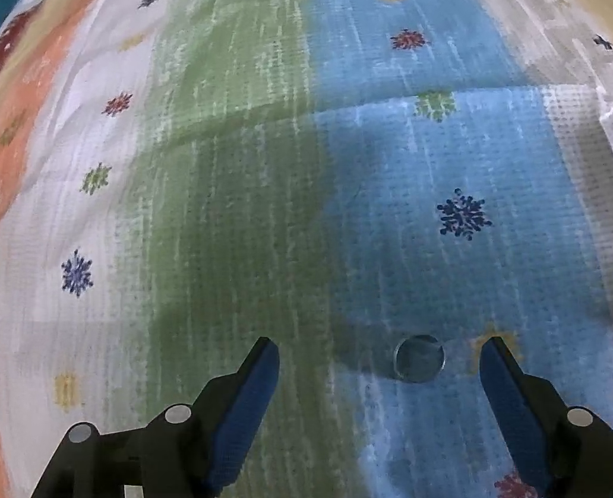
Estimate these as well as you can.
which is deeper the small round disc at (419, 359) or pixel (334, 178)
Answer: Pixel (334, 178)
How far from the camera would you say pixel (424, 494) is?
Answer: 11 cm
Now find how far the small round disc at (419, 359) is from pixel (306, 31).
Answer: 19 cm
What margin of depth does pixel (306, 31) have over pixel (420, 284)?
Answer: 6 cm
I'd like the distance from the camera to pixel (498, 217).
Answer: 14 cm
please estimate depth for pixel (309, 257)
Answer: 15 cm
